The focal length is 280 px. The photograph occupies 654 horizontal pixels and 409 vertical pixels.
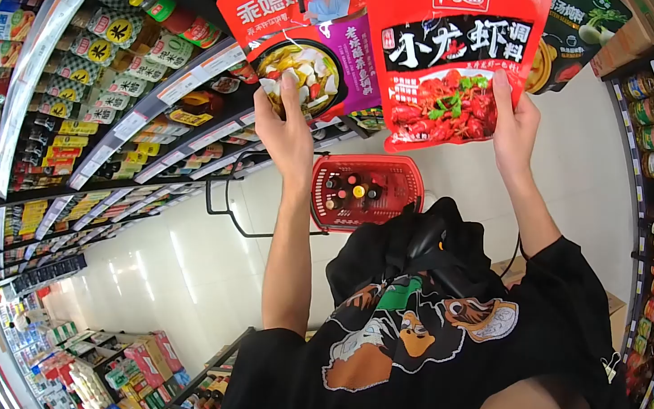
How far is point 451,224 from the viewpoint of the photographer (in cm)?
47.7

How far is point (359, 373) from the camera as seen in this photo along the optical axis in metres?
0.23

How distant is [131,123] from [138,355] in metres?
1.96

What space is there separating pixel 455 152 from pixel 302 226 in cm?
104.7

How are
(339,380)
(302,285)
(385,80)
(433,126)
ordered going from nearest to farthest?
(339,380)
(385,80)
(433,126)
(302,285)

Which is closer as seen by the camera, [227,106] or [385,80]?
[385,80]

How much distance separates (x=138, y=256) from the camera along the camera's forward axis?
12.526 feet

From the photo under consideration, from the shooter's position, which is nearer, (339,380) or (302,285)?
(339,380)

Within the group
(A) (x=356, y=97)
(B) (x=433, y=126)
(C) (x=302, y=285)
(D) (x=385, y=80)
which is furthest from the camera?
(C) (x=302, y=285)

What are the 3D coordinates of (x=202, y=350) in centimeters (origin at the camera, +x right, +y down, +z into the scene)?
(-104.8, 115.8, 185.6)

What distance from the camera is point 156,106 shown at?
0.45 metres

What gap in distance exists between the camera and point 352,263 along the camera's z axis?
521 millimetres

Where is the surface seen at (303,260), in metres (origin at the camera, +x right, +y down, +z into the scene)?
(-0.036, 0.083, 0.402)

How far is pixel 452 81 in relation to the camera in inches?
10.40

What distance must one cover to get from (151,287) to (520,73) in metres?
5.02

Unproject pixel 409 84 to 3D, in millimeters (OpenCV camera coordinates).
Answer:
(87, -132, 272)

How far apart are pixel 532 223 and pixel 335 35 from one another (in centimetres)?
35.2

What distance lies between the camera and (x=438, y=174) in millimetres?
1281

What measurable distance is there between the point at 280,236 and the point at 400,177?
3.348 feet

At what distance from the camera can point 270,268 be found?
0.40 m

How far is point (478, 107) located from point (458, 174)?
1017 mm

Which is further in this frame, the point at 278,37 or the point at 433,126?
the point at 433,126

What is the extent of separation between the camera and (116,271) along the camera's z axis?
13.189 ft
